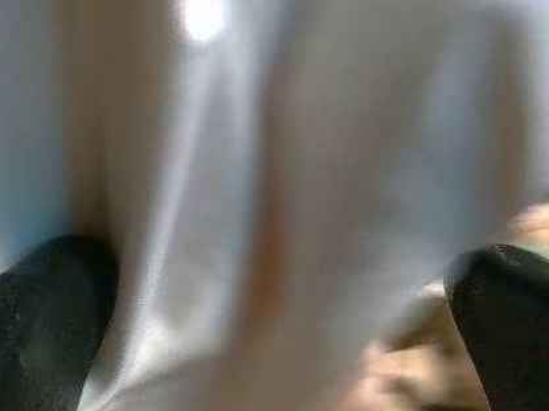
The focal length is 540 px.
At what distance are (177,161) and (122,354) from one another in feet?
0.119

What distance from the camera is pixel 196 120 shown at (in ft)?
0.248

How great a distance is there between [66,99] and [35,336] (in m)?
0.037

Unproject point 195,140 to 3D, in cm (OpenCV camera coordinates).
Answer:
(-1.2, -0.9, 7.7)

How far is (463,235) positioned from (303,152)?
29 mm

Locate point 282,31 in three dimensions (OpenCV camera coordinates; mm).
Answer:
(1, -24, 74)

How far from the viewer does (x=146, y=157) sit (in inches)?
3.13

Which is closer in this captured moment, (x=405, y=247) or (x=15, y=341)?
(x=15, y=341)

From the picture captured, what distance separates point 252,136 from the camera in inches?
3.11

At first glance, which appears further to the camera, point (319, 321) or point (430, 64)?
point (319, 321)

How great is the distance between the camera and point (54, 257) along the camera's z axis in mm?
81

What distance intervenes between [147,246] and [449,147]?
49 mm

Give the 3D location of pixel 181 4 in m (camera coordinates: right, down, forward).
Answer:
(-0.012, -0.025, 0.067)

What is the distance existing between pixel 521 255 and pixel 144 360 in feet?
0.214

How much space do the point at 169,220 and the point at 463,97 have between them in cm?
4.7

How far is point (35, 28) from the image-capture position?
7.9cm

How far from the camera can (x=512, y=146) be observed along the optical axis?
0.083m

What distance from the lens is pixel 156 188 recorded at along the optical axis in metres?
0.081

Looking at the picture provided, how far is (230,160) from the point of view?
0.080m

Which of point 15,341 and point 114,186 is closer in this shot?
point 15,341

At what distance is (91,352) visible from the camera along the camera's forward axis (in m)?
0.085
